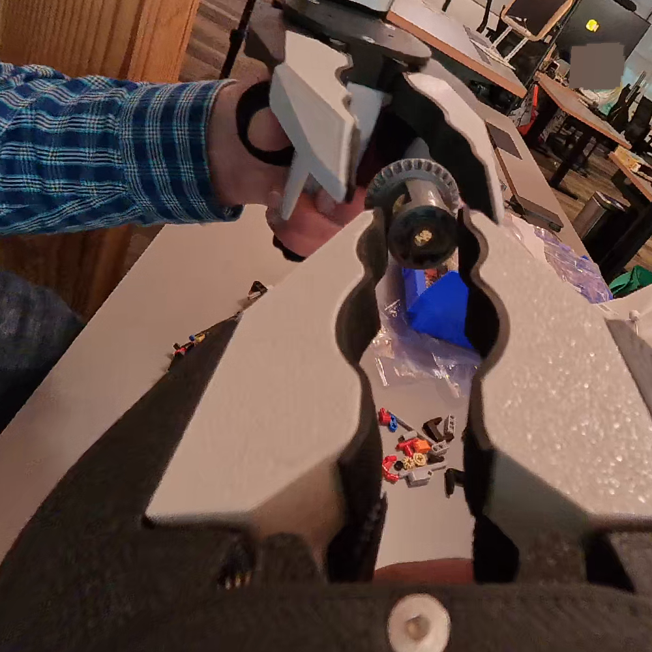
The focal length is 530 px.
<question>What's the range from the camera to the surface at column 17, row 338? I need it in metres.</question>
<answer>Looks like 0.492 m.</answer>
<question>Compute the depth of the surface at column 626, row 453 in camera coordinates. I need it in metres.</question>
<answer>It's about 0.066 m away.</answer>
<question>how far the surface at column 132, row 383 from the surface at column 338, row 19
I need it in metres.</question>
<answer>It's about 0.308 m.</answer>
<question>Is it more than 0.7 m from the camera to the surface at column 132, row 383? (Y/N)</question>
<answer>N.</answer>
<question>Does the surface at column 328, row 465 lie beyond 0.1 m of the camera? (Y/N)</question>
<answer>N.</answer>
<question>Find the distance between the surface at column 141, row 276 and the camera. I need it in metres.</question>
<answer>Looks like 0.515 m.</answer>
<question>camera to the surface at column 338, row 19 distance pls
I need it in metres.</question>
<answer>Maybe 0.229 m.</answer>
